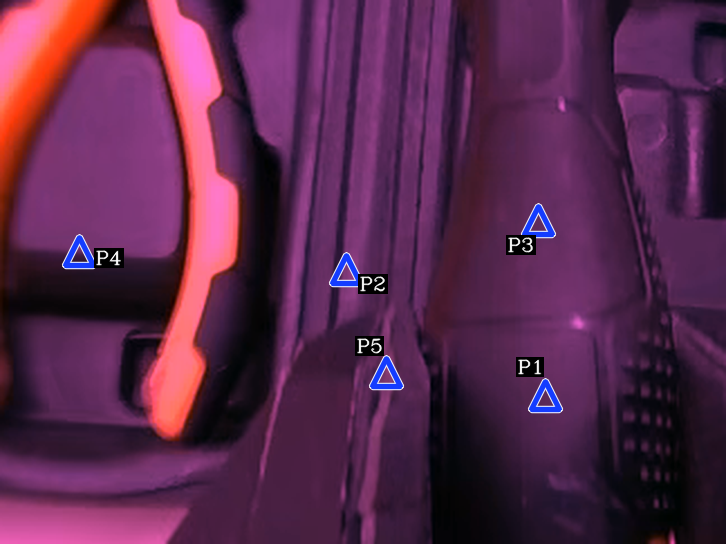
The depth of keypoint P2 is 13.2 cm.
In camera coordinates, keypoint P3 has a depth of 8.8 cm.
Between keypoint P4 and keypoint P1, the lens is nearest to keypoint P1.
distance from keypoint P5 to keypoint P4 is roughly 8.1 cm
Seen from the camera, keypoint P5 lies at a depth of 7.4 cm.
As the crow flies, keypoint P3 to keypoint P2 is 4.9 cm.
